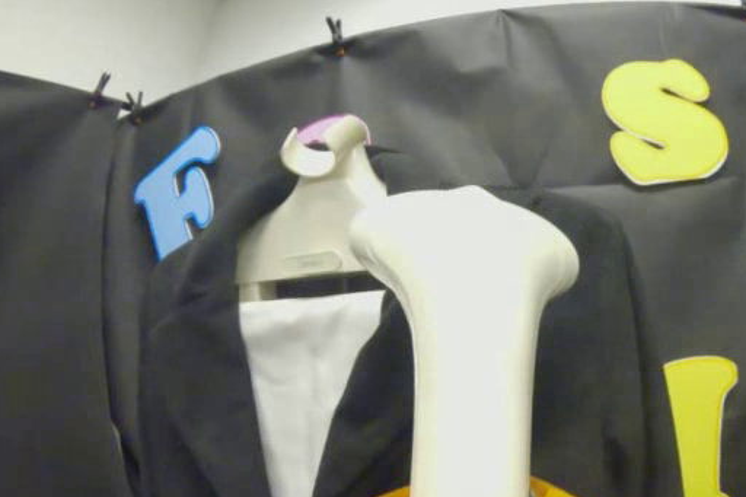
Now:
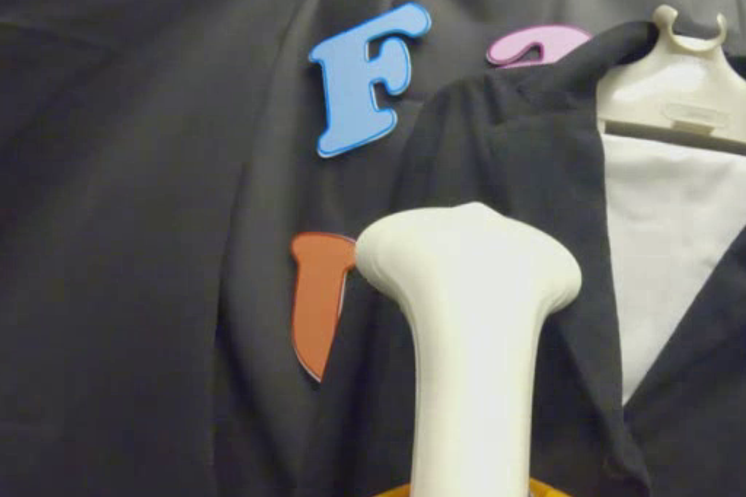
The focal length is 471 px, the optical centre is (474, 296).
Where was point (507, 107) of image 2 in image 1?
[168, 300]
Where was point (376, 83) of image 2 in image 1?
[188, 218]
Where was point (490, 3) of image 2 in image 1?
[272, 107]
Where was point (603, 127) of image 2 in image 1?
[250, 292]
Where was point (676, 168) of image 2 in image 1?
[296, 329]
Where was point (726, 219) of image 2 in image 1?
[340, 370]
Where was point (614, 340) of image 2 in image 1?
[267, 496]
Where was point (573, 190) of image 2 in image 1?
[218, 372]
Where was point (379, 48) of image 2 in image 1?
[184, 180]
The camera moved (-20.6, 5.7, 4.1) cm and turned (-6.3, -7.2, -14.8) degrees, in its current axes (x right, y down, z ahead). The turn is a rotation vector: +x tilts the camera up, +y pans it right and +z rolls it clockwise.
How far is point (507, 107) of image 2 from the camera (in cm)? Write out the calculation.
Match in image 1: (168, 300)
Lens distortion: too large to triangulate
Depth: about 28.7 cm
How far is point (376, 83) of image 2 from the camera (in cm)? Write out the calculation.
Match in image 1: (188, 218)
Lens distortion: too large to triangulate
Depth: about 79.5 cm
